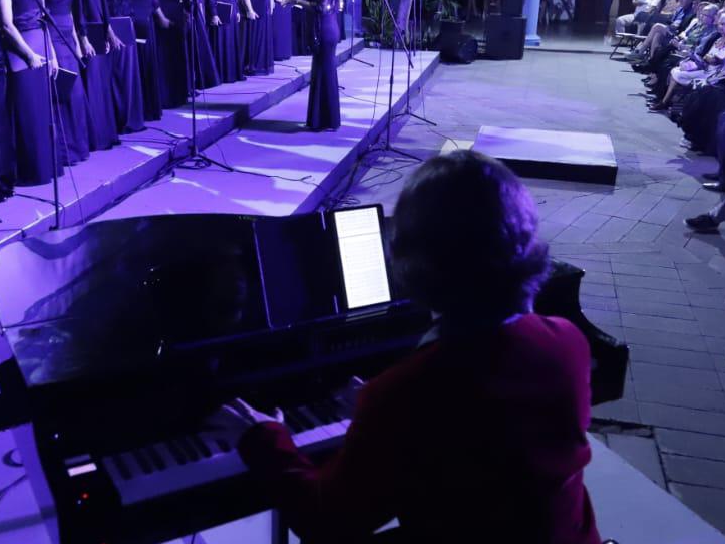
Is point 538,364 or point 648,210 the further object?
point 648,210

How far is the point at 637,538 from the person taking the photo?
9.15 feet

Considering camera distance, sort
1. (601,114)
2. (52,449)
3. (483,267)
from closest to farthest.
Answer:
(483,267), (52,449), (601,114)

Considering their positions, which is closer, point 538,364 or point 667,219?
point 538,364

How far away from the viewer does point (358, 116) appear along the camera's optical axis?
8117 mm

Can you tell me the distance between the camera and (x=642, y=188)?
690 centimetres

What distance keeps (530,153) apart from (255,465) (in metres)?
6.09

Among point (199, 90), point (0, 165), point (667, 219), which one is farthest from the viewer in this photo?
point (199, 90)

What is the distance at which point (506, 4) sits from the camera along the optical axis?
1368cm

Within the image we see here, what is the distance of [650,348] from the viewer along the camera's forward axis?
4.17 meters

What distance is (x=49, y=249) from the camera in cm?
225

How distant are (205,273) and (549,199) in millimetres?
4772

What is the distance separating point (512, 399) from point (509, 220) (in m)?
0.28

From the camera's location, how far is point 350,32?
13315 mm

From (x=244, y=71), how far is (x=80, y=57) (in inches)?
148

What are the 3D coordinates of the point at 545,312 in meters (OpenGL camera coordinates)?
(0.54, -0.12, -2.46)

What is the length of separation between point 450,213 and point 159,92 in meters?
6.06

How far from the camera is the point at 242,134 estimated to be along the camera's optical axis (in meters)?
7.29

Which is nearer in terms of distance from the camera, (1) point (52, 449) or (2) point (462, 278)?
(2) point (462, 278)

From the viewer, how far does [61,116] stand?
5418 millimetres

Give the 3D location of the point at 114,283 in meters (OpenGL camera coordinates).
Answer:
(-0.66, -0.03, -2.19)

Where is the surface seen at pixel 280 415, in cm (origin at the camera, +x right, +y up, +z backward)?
(-18, -32, -186)

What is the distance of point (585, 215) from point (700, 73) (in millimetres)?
4211
